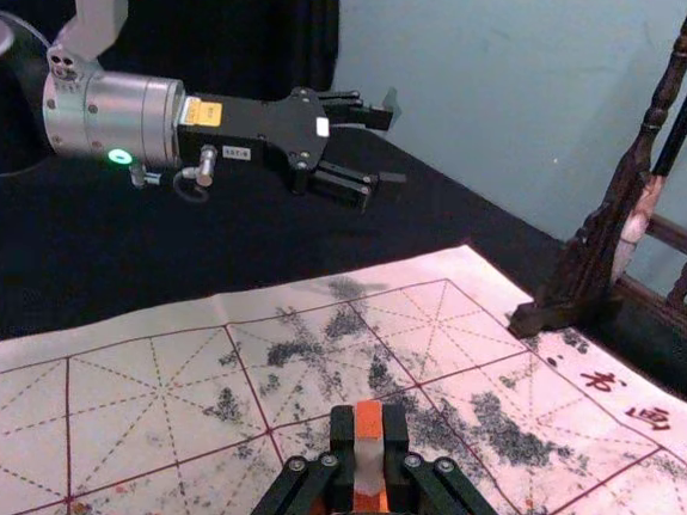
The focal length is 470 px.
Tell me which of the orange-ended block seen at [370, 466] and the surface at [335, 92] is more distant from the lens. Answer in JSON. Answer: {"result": "surface at [335, 92]"}
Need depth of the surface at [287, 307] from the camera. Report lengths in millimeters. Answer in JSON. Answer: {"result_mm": 358}
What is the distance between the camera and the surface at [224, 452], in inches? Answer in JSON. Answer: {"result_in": 9.6}
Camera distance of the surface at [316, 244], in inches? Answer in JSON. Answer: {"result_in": 17.6}
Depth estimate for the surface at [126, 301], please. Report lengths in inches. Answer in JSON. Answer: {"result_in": 13.7}
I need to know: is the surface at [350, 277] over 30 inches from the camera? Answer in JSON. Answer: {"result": false}
